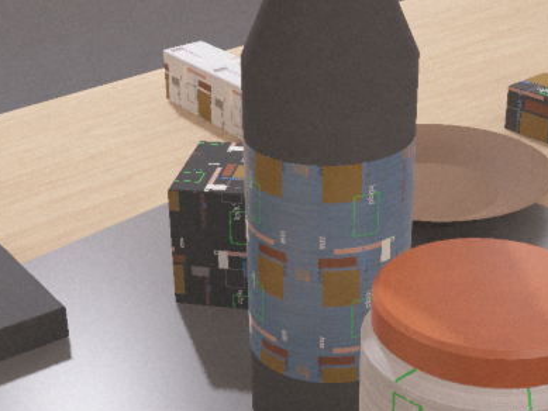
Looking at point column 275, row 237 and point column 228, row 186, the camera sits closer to point column 275, row 237.
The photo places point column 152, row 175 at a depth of 81.0 cm.
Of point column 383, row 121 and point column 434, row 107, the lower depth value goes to point column 383, row 121.
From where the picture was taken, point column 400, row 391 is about 36.2 cm away.
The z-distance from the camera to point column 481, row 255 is 39.9 cm.
